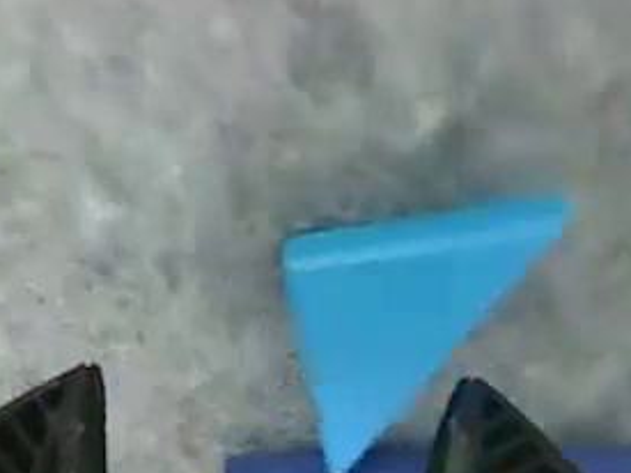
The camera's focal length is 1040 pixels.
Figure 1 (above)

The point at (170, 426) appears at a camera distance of 5.9in.
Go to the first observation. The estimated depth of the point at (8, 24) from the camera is 4.8in.
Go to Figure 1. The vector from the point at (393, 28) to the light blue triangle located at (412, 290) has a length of 1.2in.
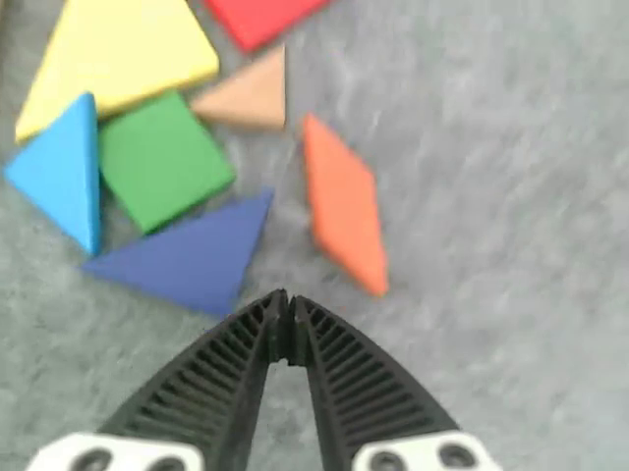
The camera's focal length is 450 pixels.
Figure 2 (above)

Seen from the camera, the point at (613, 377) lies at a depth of 9.1in.
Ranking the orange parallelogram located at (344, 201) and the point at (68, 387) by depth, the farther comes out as the orange parallelogram located at (344, 201).
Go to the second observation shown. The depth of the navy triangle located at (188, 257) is 5.7in.
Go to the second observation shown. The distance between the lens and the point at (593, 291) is 9.2in.
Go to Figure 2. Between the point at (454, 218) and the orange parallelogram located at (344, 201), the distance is 2.4in.
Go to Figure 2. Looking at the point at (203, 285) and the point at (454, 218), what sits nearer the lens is the point at (203, 285).
